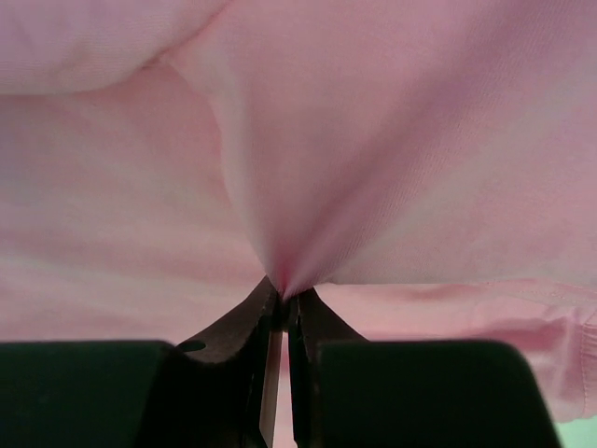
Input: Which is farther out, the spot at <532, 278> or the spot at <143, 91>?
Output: That's the spot at <532, 278>.
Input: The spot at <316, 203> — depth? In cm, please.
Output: 13.9 centimeters.
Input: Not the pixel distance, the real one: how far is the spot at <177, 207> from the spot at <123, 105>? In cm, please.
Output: roughly 4.5 centimeters
